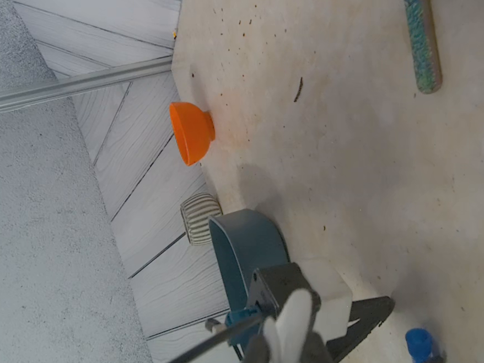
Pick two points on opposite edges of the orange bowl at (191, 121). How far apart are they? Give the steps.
Physical size ≈ 9.3 cm
Opposite edges: (186, 102), (201, 158)
Apparent size = sqrt((201 - 186)^2 + (158 - 102)^2) = 58 px
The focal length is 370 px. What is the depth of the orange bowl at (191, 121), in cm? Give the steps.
Distance = focal length * physical size / apparent size = 370 * 9.3 / 58 = 59.3 cm
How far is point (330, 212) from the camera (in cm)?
33.9
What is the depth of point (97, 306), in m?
0.751
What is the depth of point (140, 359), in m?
0.762
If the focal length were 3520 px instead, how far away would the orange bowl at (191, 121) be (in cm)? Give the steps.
Distance = focal length * physical size / apparent size = 3520 * 9.3 / 58 = 564.4 cm
